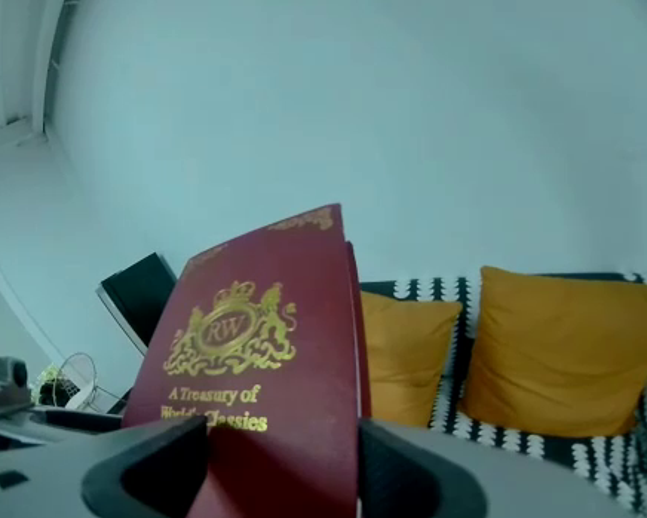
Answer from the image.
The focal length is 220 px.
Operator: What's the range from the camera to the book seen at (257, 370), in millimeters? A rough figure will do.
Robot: 91 millimetres
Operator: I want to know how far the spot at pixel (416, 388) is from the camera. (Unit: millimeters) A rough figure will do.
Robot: 458 millimetres
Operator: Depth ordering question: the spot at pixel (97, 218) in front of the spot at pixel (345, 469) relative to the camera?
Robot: no
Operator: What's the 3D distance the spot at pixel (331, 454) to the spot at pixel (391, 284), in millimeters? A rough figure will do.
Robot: 643 millimetres
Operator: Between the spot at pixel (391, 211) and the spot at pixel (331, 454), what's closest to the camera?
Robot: the spot at pixel (331, 454)
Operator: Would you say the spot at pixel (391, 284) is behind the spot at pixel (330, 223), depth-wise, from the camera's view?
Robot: yes
